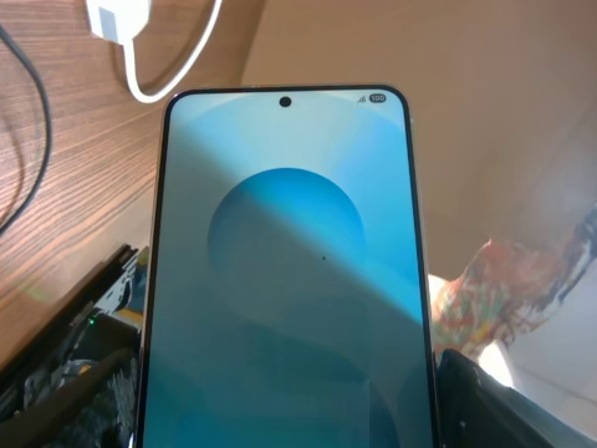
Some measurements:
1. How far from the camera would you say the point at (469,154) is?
84.2 centimetres.
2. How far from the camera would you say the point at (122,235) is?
56.6 centimetres.
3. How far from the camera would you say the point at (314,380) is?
9.2 centimetres.
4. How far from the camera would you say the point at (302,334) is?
9.6 centimetres.
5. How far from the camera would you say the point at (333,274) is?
9.9 centimetres.
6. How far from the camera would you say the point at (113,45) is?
34.9 centimetres.
